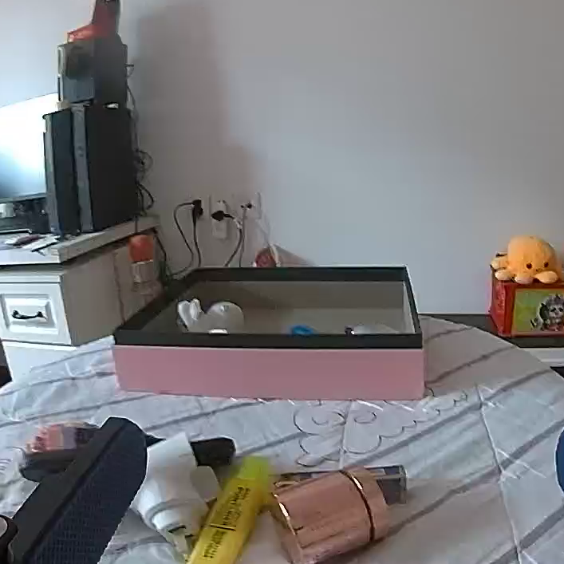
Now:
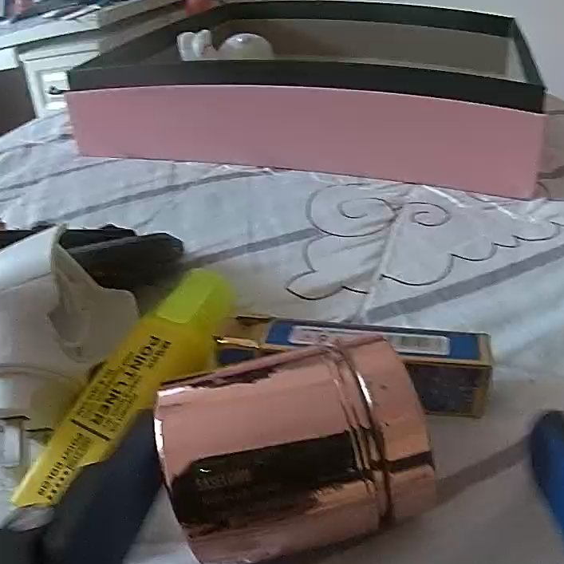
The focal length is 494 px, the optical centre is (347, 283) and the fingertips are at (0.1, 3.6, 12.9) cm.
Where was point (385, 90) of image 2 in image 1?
[328, 348]
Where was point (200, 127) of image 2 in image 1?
[212, 374]
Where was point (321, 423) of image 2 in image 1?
[343, 498]
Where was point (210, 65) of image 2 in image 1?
[215, 337]
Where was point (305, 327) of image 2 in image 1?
[317, 472]
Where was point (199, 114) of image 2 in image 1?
[210, 366]
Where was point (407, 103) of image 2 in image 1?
[342, 355]
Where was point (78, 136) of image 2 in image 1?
[119, 376]
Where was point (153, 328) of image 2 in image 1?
[237, 483]
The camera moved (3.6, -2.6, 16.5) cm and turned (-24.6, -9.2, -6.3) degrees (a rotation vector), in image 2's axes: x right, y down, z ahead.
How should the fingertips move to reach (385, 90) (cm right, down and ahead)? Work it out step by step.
In image 1: (328, 348)
Lens distortion: too large to triangulate
Depth ≈ 21.8 cm
Right of the camera ≈ 1.8 cm
Down from the camera ≈ -9.1 cm
Offset = (right, down, depth) - fingertips = (1.8, -9.1, 21.8) - (0.1, 3.6, 12.9) = (1.7, -12.7, 8.9) cm
Between the fingers? no
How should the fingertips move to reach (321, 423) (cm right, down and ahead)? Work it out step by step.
In image 1: (343, 498)
Lens distortion: too large to triangulate
Depth ≈ 9.2 cm
Right of the camera = (x - centre x) * depth / focal length = (321 - 347) * 9.2 / 494 = -0.5 cm
Down from the camera = (y - centre y) * depth / focal length = (423 - 283) * 9.2 / 494 = 2.6 cm
Offset = (right, down, depth) - fingertips = (-0.5, 2.6, 9.2) - (0.1, 3.6, 12.9) = (-0.6, -1.0, -3.7) cm
Between the fingers? no
